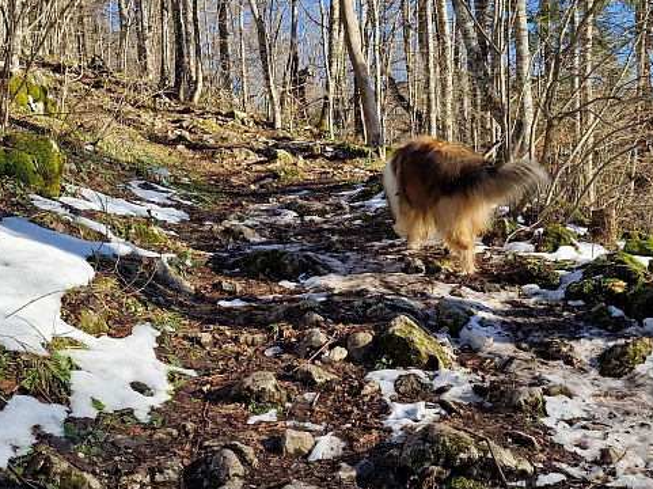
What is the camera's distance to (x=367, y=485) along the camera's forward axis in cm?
314

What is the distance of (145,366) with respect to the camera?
4.04 metres

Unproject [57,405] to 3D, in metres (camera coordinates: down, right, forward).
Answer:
(0.81, -1.34, 3.40)

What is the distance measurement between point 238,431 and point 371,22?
1714 cm

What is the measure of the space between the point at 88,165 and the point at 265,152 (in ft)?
18.3

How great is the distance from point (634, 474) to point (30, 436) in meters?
2.86

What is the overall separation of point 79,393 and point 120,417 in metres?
0.26

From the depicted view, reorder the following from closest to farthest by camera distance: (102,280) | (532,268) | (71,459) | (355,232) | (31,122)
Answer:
(71,459) → (102,280) → (532,268) → (355,232) → (31,122)

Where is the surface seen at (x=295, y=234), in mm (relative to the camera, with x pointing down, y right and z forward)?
(-125, -349, 7700)

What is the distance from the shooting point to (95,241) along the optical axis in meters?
5.56

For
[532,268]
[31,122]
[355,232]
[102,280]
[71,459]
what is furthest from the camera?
[31,122]

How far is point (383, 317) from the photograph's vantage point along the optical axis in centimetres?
472

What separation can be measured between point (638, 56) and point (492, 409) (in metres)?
4.11

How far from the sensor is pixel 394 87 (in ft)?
76.8

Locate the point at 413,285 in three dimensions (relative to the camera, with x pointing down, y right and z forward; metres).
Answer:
(0.35, 0.76, 5.59)

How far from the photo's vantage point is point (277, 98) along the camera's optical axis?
59.0ft

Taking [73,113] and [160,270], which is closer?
[160,270]

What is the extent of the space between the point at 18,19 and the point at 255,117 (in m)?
11.2

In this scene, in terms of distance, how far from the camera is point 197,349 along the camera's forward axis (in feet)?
14.5

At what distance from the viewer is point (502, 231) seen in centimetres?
688

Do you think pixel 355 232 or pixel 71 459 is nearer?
pixel 71 459

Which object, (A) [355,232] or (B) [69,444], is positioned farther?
(A) [355,232]

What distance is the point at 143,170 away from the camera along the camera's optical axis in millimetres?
9729
